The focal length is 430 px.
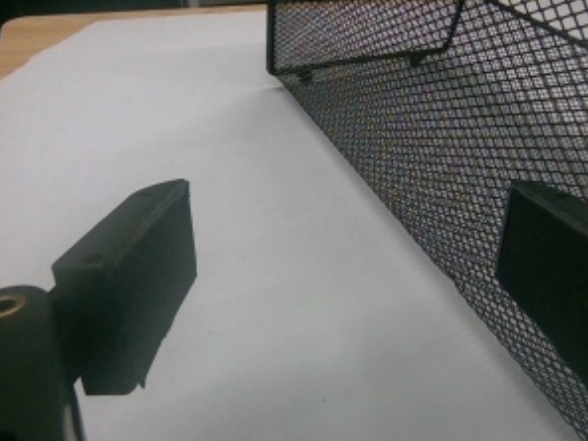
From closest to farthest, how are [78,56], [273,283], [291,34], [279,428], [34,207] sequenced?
[279,428]
[273,283]
[34,207]
[291,34]
[78,56]

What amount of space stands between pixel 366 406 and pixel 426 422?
0.022 m

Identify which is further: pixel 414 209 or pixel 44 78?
pixel 44 78

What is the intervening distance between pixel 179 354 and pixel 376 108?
227 millimetres

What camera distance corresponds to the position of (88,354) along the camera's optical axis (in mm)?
75

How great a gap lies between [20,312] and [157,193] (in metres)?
0.037

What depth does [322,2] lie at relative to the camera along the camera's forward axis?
0.296 metres

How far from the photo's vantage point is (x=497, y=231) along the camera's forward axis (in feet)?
0.749

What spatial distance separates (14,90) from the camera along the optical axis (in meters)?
0.326

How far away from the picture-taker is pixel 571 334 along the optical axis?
83mm

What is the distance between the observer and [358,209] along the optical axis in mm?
241

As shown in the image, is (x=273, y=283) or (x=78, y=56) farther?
(x=78, y=56)

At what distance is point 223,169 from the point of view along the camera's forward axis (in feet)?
0.862

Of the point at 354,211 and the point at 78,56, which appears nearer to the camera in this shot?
the point at 354,211

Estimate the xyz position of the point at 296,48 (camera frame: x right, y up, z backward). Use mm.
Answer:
(3, 128, -320)

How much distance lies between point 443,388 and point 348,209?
0.354 feet

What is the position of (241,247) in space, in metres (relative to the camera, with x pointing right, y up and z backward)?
(-0.026, -0.013, -0.217)

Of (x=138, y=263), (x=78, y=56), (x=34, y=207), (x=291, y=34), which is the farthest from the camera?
(x=78, y=56)

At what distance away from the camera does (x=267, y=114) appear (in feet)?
1.027

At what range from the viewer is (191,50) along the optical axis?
1.273 feet

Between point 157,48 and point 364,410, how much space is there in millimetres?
353

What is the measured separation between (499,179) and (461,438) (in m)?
0.168

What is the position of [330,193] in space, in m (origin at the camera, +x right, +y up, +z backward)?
(0.022, 0.016, -0.250)
